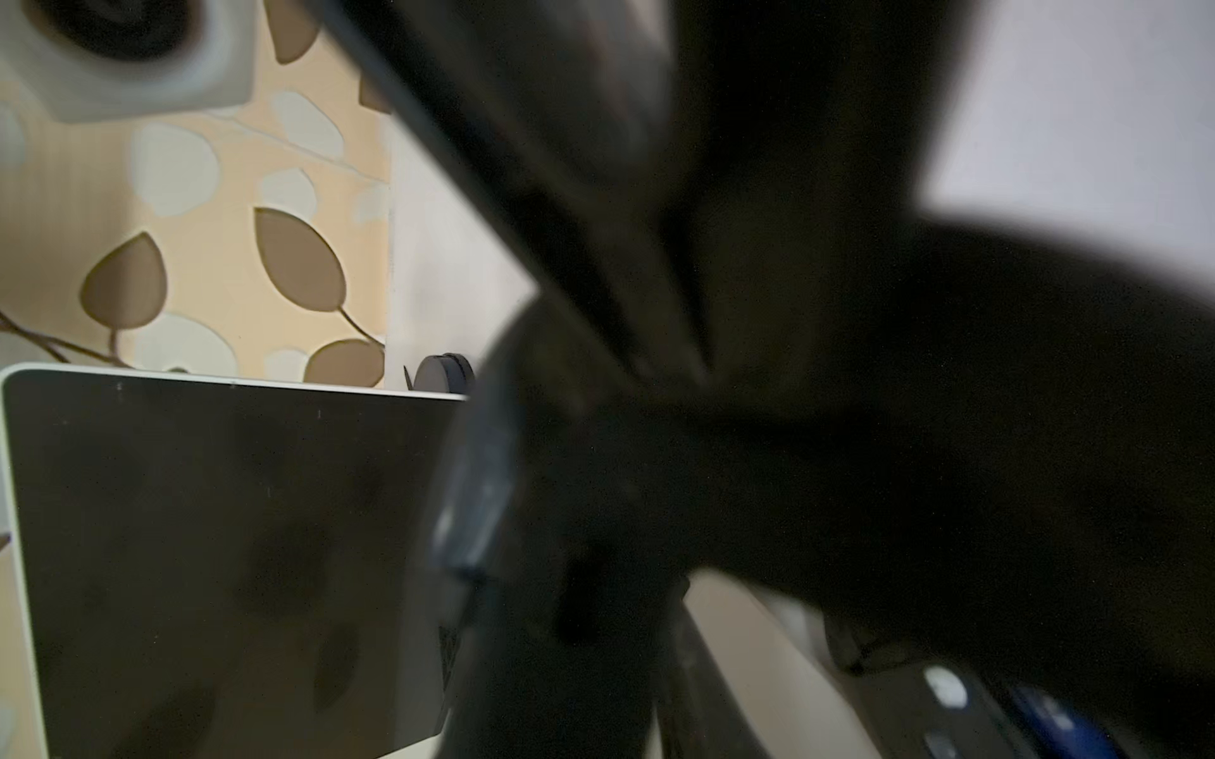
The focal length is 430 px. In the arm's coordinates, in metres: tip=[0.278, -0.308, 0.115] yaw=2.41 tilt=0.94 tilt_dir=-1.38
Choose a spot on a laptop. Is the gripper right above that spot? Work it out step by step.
Laptop: at (225, 586)
Going straight down, the gripper lands at: (807, 521)
Gap right in the picture ~ -0.194 m
Gap up in the picture ~ -0.035 m
Picture right, in the arm's axes = (cos(yaw), sin(yaw)) = (cos(2.41), sin(2.41)) = (-0.744, 0.668)
Picture up, in the arm's axes = (-sin(yaw), cos(yaw)) = (-0.668, -0.744)
Move = gap right * picture right + gap up * picture up = -0.194 * (-0.744, 0.668) + (-0.035) * (-0.668, -0.744) = (0.168, -0.104) m
New position = tip + move = (0.278, -0.308) + (0.168, -0.104) = (0.446, -0.412) m
Length of the move = sqrt(0.168**2 + (-0.104)**2) = 0.198 m
Lined up (within 0.02 m)? 0.198 >= 0.02, so no
